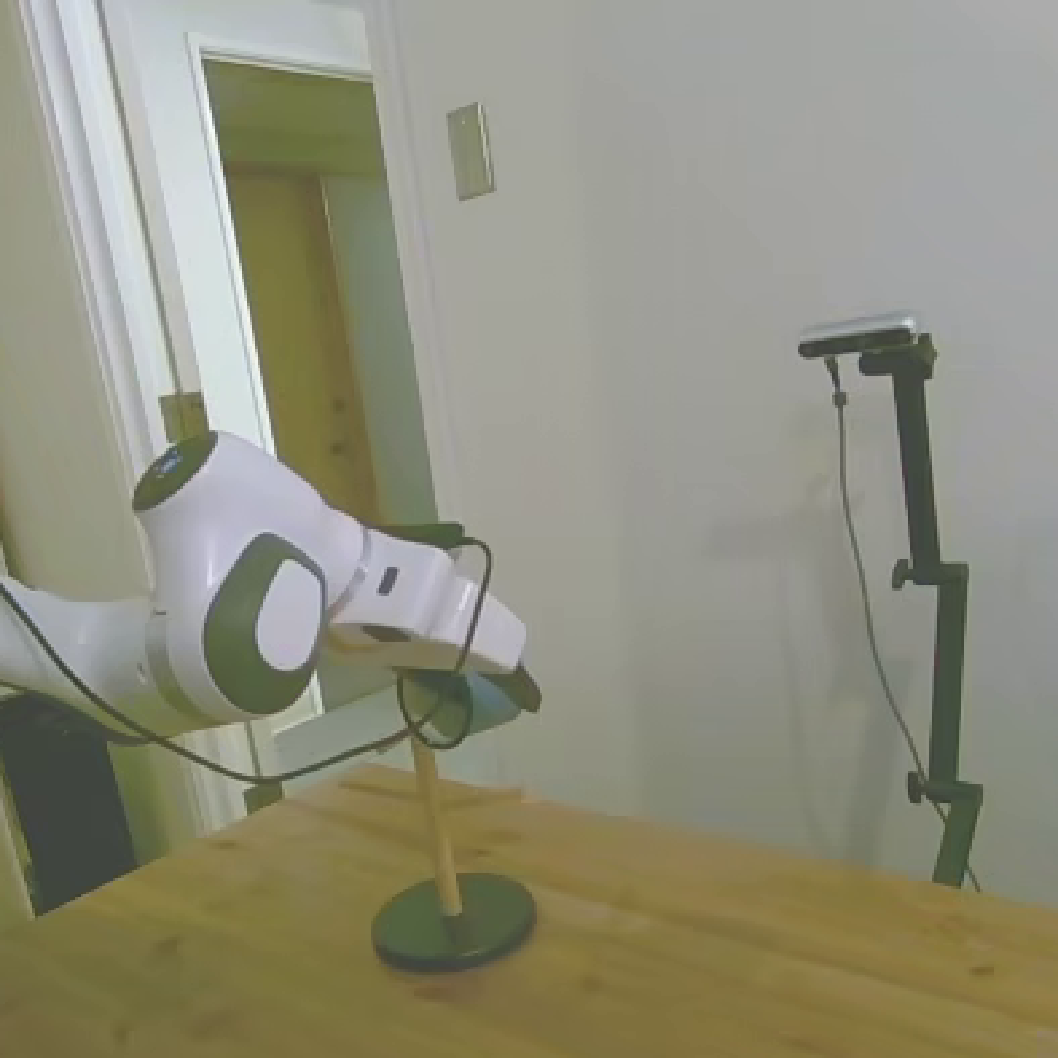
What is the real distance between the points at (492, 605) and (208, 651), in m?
0.206
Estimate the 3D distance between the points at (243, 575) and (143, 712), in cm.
11.5
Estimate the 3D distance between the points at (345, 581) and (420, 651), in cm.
9.8
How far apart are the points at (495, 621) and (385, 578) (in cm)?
8.2
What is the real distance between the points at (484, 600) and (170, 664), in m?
0.215
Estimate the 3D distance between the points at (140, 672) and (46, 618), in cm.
6.8
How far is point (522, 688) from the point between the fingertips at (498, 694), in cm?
6.0
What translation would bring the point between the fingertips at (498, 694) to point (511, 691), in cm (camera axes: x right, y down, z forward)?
1.2, -0.5, -6.3
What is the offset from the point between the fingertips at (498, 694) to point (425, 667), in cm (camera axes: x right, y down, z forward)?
-6.0, -2.3, -1.1
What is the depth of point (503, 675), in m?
0.802
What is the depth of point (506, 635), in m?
0.738
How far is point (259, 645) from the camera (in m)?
0.613
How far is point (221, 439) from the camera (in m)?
0.642
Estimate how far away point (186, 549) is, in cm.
62.2
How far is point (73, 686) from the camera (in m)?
0.657
